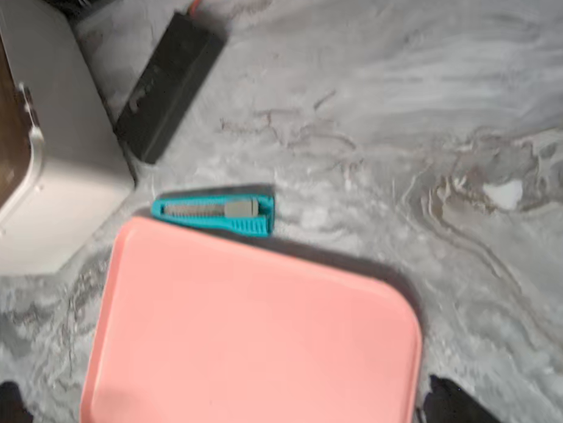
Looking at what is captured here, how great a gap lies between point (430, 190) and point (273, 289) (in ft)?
0.462

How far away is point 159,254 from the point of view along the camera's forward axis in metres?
0.407

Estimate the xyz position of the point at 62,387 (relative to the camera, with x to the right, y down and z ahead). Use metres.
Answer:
(-0.250, 0.184, 0.451)

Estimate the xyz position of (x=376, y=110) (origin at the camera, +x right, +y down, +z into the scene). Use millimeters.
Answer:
(72, -75, 328)

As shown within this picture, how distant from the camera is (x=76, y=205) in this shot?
0.396m

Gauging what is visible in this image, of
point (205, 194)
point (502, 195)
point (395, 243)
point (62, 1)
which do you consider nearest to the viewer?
point (502, 195)

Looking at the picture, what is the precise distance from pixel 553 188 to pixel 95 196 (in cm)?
38.2

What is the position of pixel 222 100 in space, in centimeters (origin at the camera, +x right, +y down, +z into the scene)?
(-6.1, -10.4, 39.8)

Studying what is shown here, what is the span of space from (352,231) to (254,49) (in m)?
0.190

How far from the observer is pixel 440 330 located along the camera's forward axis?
29.3cm

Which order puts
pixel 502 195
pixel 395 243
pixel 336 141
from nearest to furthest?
pixel 502 195 → pixel 395 243 → pixel 336 141

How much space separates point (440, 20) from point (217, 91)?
0.670ft

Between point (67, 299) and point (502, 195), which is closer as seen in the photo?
point (502, 195)

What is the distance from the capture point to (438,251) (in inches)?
11.75

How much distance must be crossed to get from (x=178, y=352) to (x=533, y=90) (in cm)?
34.0

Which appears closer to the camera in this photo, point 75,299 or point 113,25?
point 75,299

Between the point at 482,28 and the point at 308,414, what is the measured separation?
290 millimetres

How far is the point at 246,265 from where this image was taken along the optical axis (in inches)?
14.19

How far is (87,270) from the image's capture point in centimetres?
45.7

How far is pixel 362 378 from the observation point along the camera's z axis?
30.9cm

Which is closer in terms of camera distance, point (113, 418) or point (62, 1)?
point (113, 418)

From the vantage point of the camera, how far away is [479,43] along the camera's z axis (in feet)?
0.989

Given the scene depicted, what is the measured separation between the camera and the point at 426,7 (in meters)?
0.320
